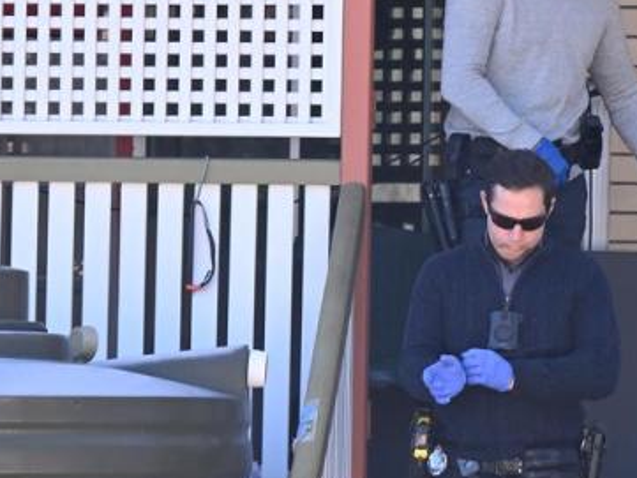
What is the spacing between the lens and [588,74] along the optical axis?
18.9m

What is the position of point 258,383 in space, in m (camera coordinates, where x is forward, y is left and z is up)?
(15.35, 0.16, -0.39)

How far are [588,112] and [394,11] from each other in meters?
3.46

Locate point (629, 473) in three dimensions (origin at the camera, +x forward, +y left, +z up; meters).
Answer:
(17.75, -0.96, -0.73)

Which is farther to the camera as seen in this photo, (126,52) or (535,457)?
(126,52)

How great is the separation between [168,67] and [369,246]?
0.87 metres

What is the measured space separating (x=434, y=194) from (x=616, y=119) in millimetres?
639

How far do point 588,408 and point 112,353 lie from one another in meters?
1.52

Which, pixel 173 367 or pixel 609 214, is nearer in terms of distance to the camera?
pixel 173 367

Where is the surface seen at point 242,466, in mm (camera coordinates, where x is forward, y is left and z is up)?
(15148, 201, -603)

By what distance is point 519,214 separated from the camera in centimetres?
1542

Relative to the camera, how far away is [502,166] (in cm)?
1546

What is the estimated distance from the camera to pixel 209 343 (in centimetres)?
1803

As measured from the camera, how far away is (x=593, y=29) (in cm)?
1804

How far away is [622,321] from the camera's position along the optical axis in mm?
17994

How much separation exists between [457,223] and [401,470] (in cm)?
141

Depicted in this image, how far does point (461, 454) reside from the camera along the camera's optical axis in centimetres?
1525

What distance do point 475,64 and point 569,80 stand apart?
0.54 m

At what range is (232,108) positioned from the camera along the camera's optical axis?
59.1ft

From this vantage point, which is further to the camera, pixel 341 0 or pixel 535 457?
pixel 341 0

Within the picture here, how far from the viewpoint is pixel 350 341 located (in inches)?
693
